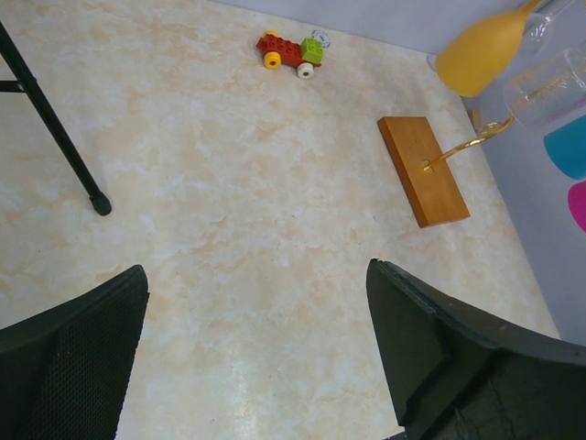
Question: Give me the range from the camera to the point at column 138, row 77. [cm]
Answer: It's about 52.8 centimeters away.

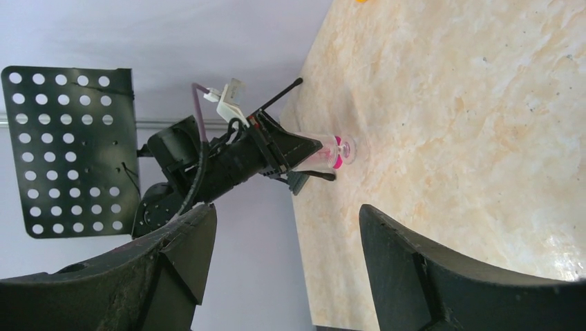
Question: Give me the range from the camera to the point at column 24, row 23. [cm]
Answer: It's about 63.8 centimeters away.

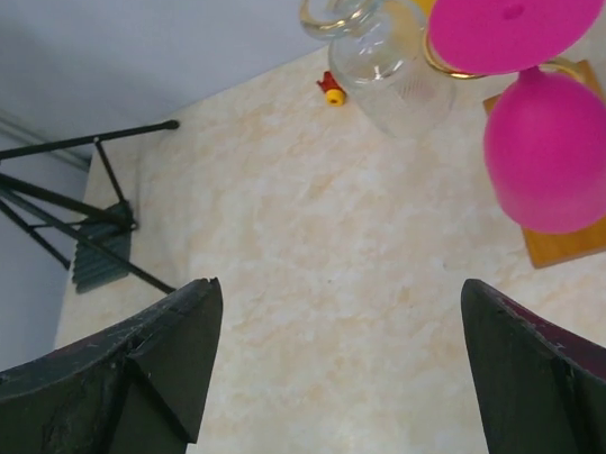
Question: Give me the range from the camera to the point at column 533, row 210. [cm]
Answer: It's about 29.6 centimeters away.

